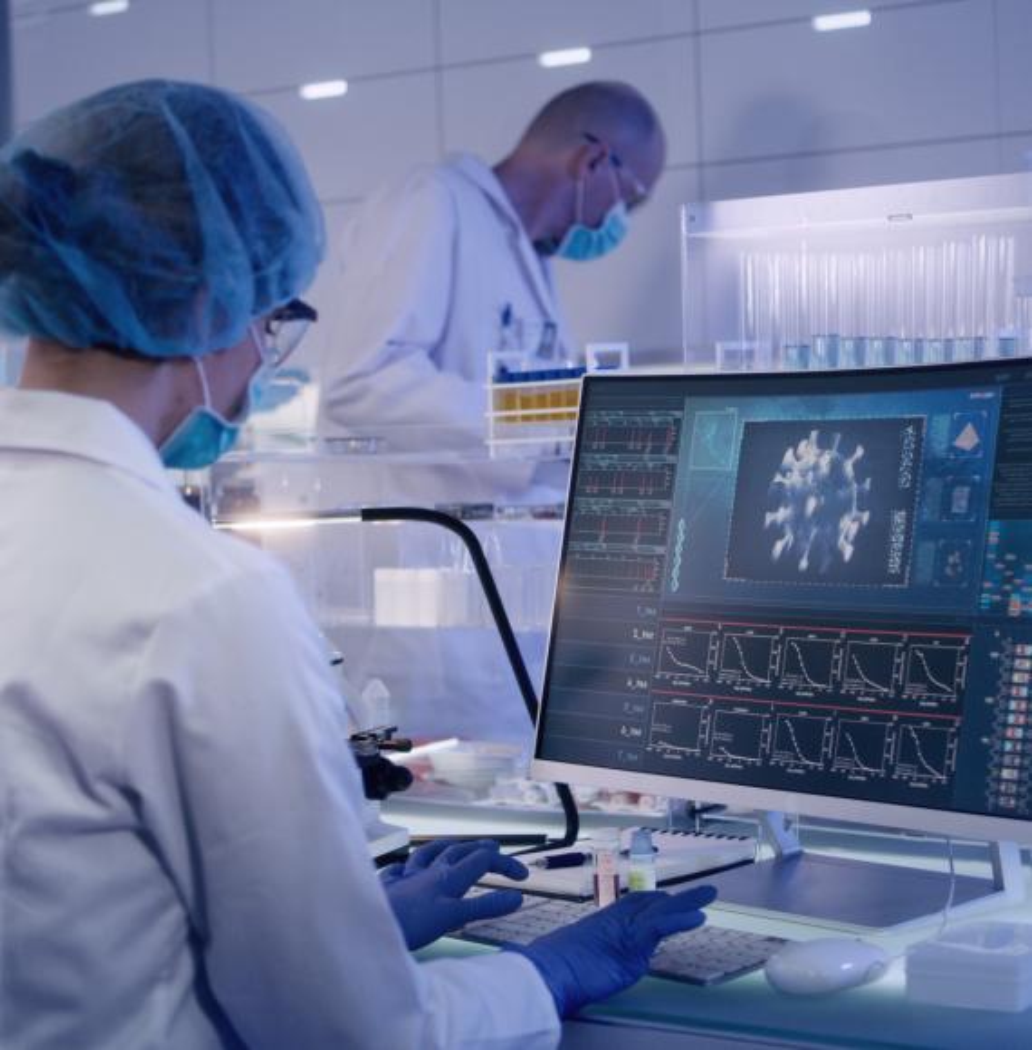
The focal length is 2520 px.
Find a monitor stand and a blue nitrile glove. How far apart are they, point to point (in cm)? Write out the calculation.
Monitor stand: at (859, 886), depth ≈ 243.6 cm
Blue nitrile glove: at (612, 945), depth ≈ 214.2 cm
Offset in the image plane ≈ 24.9 cm
Depth offset = 243.6 − 214.2 = 29.4 cm
Total distance = √(offset in the image plane² + depth offset²) = √(24.9² + 29.4²) = 38.5 cm
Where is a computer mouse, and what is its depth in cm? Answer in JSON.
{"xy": [824, 965], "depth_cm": 211.8}
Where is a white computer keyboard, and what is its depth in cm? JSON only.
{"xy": [667, 960], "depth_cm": 219.7}
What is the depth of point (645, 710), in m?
2.465
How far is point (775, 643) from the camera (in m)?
2.392
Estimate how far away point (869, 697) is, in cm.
232.2
